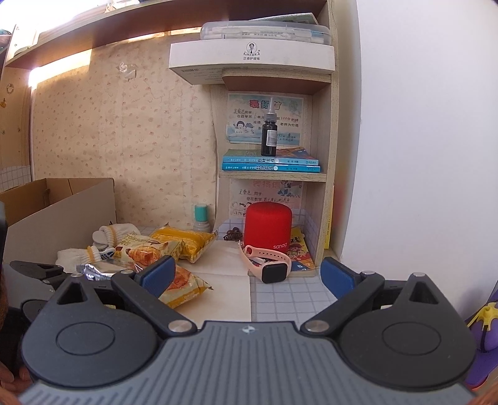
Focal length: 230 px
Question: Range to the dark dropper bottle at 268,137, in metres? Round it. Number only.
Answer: 0.35

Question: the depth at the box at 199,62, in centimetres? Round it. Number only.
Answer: 27

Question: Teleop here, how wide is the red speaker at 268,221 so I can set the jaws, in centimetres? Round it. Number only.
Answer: 7

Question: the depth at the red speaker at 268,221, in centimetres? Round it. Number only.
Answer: 35

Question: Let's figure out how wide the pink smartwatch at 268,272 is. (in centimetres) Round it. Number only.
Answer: 7

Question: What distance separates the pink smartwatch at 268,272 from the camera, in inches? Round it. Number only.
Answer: 13

